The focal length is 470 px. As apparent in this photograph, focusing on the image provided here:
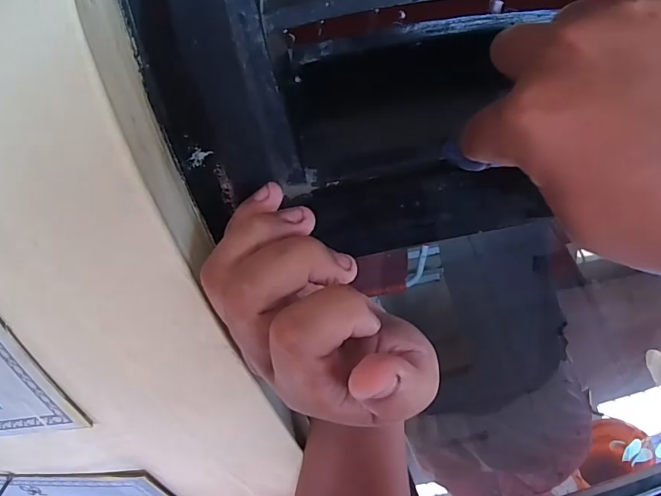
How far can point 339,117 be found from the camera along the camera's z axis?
225mm

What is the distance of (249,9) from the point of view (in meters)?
0.174

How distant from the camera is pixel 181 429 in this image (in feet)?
0.874

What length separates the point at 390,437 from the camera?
247 millimetres

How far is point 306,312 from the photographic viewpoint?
150mm

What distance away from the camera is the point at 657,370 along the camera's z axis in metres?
0.480

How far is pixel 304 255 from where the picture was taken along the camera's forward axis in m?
0.161

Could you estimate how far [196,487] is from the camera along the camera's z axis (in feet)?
1.067
